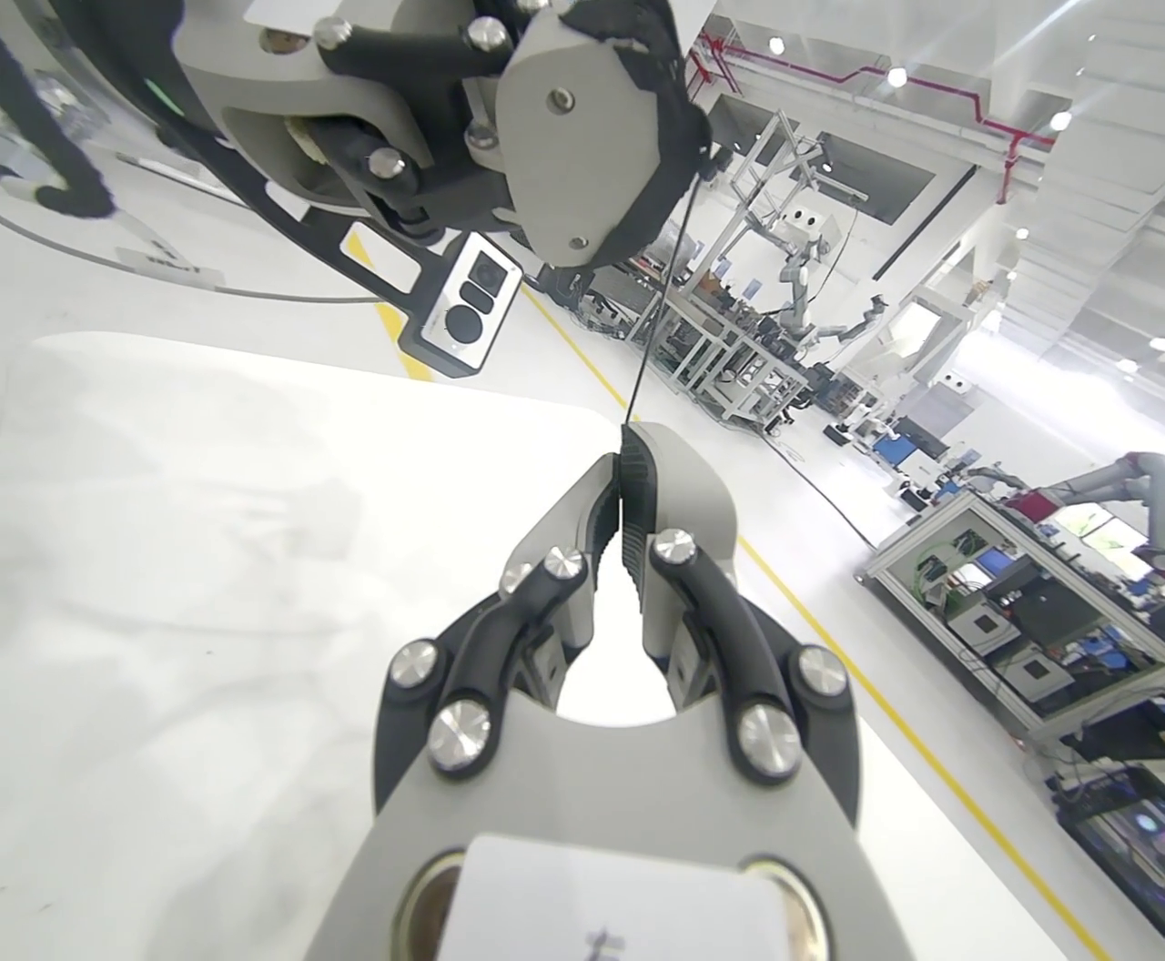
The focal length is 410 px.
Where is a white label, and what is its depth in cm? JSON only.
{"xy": [528, 899], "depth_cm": 4.4}
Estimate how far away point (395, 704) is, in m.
0.064
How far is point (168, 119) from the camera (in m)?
0.121
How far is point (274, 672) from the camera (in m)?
0.208
